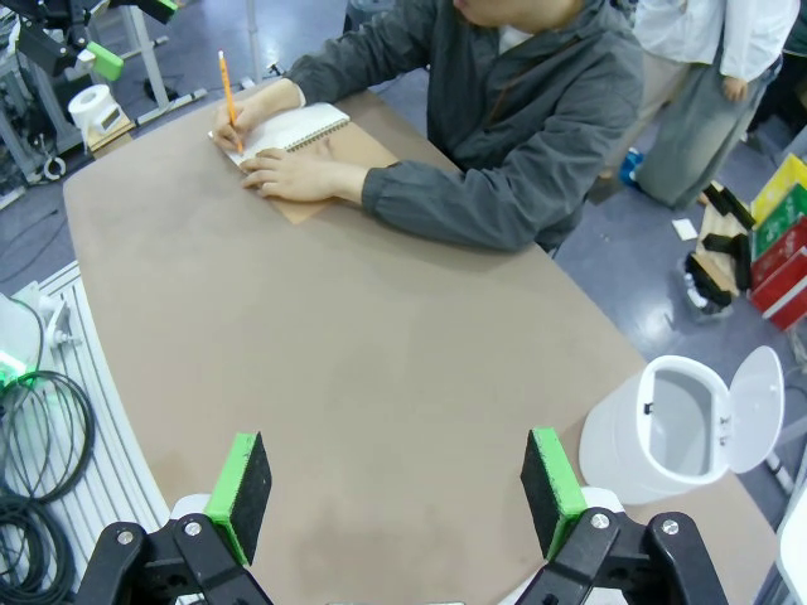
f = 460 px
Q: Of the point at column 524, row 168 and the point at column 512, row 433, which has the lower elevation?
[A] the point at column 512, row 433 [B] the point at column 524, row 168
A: [A] the point at column 512, row 433
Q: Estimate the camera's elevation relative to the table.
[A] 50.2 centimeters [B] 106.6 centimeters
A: [A] 50.2 centimeters
